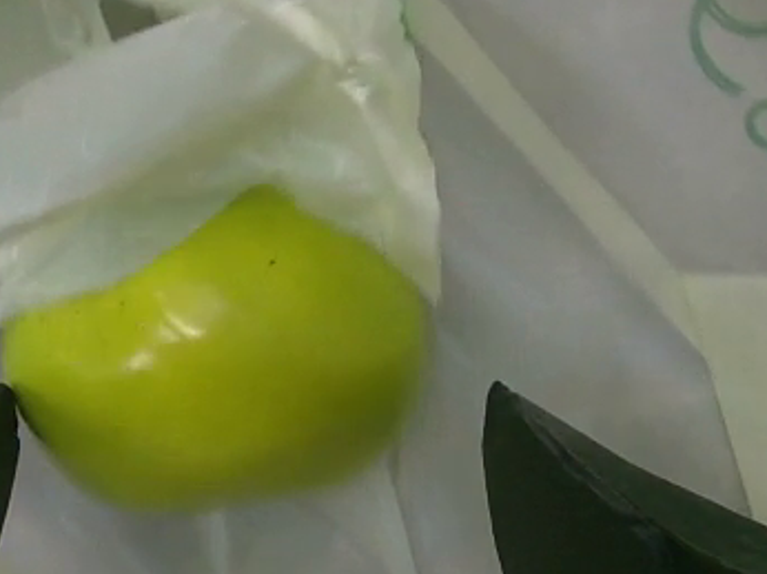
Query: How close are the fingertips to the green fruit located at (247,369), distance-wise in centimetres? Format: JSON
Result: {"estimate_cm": 1.5}
